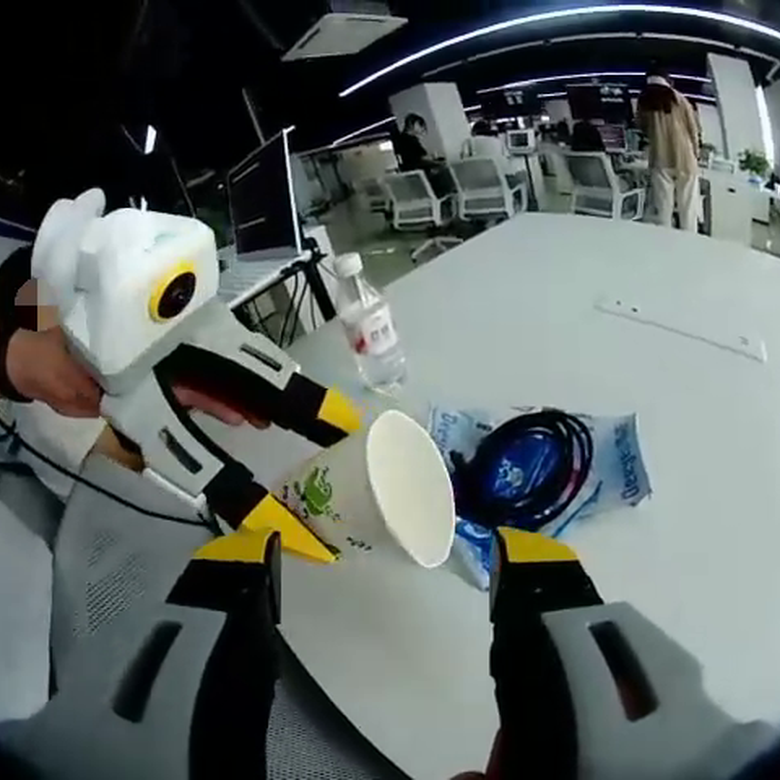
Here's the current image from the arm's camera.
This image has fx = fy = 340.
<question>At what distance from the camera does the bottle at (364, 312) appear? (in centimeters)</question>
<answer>36.8</answer>
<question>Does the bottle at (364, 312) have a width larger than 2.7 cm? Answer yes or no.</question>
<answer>yes</answer>
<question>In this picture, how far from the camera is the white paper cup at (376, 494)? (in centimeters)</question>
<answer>12.9</answer>
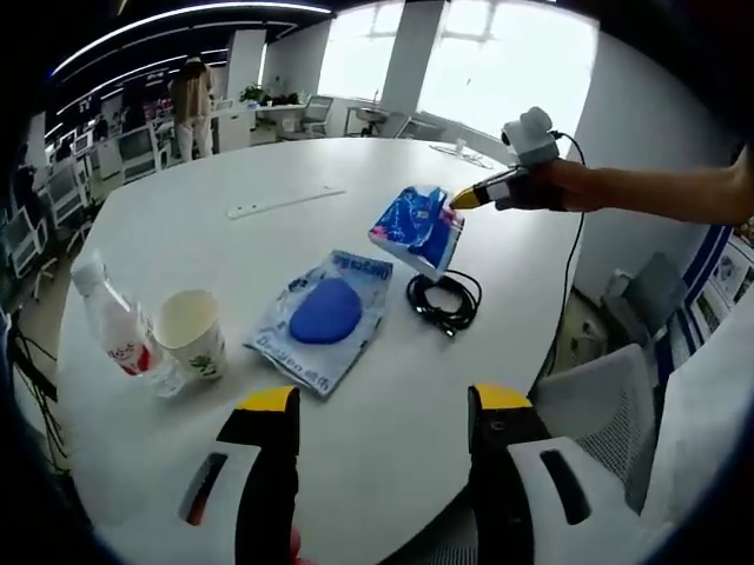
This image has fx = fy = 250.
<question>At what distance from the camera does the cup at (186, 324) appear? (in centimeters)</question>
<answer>18.8</answer>
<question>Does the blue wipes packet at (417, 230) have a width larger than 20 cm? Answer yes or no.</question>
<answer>no</answer>
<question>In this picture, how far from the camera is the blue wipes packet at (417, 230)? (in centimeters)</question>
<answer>30.9</answer>
